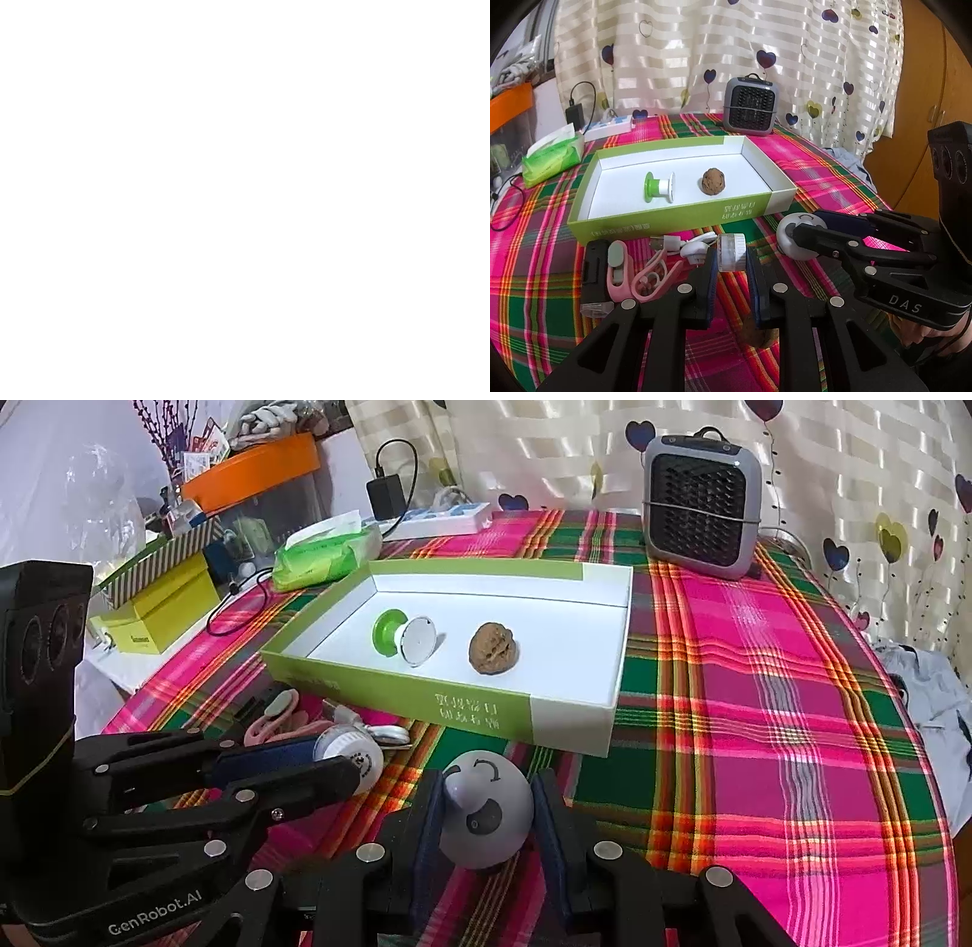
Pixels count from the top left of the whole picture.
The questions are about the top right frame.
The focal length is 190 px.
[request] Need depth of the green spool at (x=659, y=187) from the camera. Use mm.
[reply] 188
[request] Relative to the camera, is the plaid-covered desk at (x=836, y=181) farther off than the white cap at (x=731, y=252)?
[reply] Yes
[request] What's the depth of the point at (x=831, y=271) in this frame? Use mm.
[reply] 160
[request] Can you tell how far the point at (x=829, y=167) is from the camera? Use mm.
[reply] 343
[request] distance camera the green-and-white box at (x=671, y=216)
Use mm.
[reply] 157
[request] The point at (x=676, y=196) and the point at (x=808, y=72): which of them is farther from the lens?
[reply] point at (x=808, y=72)
